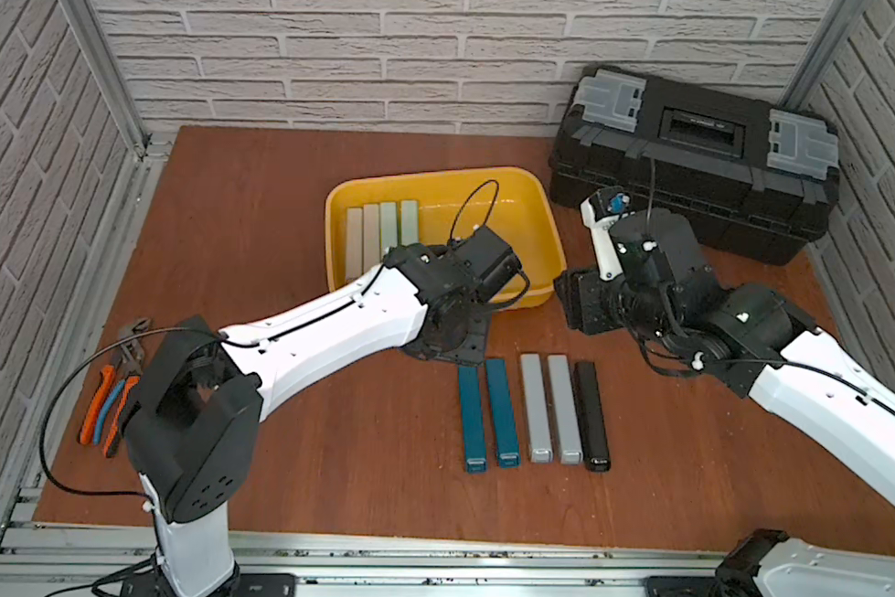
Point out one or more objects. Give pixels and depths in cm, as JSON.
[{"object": "orange handled pliers", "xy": [108, 374], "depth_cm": 92.1}, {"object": "black bar", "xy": [596, 452], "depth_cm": 85.8}]
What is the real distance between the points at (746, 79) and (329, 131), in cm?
75.2
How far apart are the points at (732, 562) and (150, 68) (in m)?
1.104
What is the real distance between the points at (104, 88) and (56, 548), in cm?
70.5
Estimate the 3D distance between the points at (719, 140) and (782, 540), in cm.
55.0
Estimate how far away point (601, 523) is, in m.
0.821
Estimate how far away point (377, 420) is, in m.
0.902
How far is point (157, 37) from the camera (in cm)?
110.8
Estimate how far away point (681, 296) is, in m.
0.562
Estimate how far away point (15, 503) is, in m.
0.853
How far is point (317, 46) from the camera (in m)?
1.122
